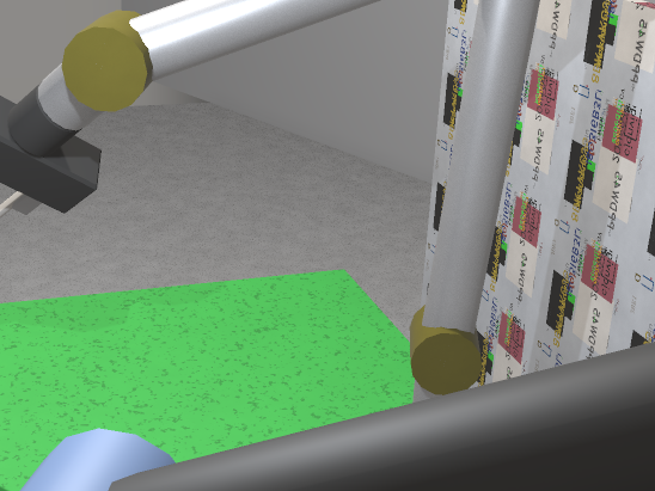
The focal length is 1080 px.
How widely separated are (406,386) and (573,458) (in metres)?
0.957

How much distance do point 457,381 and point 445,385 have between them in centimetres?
1.2

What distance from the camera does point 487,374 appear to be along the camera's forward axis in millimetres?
1494

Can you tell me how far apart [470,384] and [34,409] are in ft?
1.647

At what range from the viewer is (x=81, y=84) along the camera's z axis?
0.816m

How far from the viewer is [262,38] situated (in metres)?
0.846

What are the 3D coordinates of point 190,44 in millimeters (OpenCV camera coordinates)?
(-105, -155, 827)

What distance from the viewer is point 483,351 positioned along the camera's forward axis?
4.916ft

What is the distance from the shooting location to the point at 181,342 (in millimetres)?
1359

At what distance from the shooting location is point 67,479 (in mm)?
384

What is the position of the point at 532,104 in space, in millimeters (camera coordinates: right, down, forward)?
(251, -172, 1319)

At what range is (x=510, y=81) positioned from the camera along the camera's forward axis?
90.2cm

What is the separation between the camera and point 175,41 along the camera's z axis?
82.4cm

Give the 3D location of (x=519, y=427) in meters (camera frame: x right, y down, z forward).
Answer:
(0.060, 0.057, 0.340)

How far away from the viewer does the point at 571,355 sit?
1285 mm

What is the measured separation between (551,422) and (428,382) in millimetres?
666

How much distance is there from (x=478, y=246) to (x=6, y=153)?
41.5 cm

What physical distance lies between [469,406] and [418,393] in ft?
2.246
